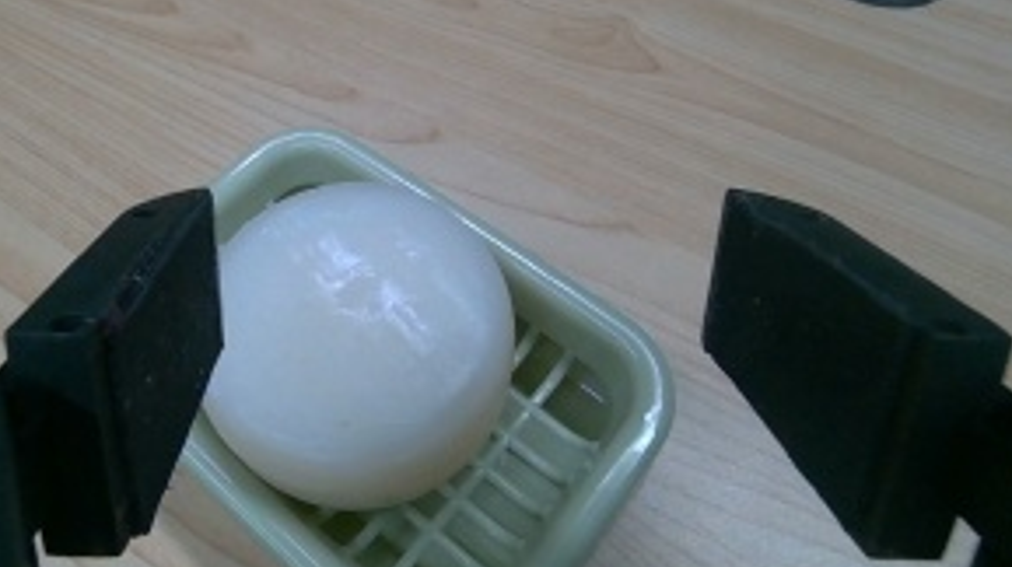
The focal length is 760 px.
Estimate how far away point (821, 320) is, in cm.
8.1
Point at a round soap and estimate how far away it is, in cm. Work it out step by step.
Position in the image: (362, 365)
Edges: (346, 505), (378, 185)
Apparent span = sqrt((378 - 346)^2 + (505 - 185)^2) = 322 px
Actual span ≈ 6.4 cm
Distance = focal length * actual span / apparent span = 760 * 6.4 / 322 = 15.1 cm
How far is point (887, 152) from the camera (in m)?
0.225
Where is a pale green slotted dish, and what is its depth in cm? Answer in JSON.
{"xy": [456, 561], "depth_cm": 15.5}
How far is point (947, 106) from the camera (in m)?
0.233
